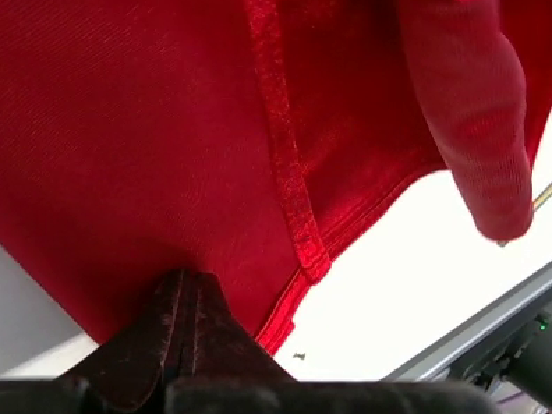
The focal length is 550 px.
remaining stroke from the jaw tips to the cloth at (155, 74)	0.013 m.
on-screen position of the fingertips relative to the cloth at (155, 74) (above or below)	Below.
